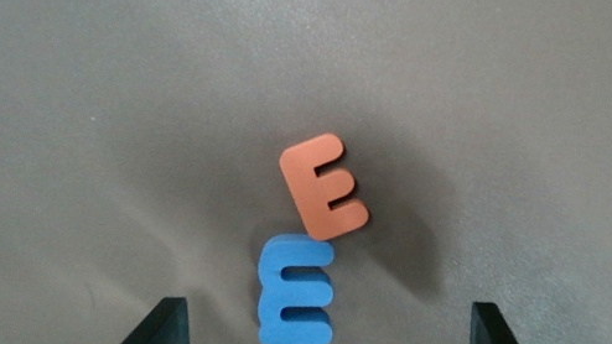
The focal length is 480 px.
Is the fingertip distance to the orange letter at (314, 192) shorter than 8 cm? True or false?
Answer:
True.
